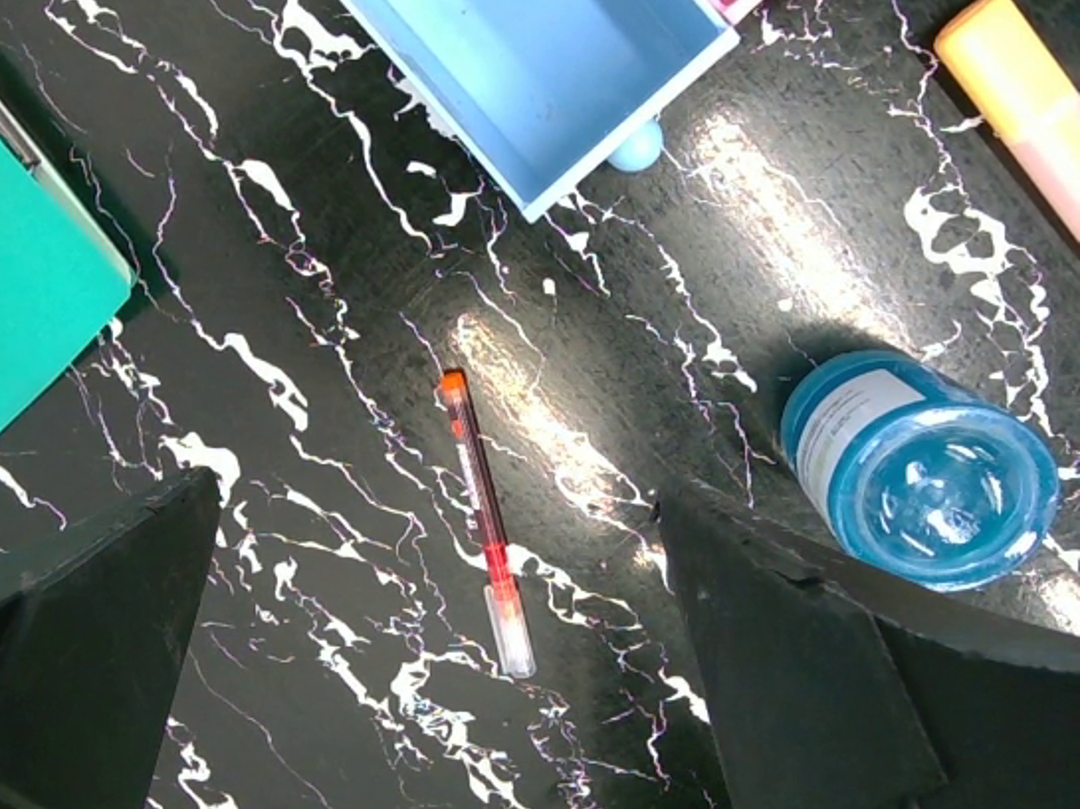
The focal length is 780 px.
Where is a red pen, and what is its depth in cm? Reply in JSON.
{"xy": [482, 516], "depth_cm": 33.0}
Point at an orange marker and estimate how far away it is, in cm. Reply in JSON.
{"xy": [1011, 70], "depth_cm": 24.8}
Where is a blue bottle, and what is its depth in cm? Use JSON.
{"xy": [922, 476], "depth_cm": 23.6}
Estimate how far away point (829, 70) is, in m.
0.272
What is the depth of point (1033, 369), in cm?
28.8
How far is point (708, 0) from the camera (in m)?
0.206
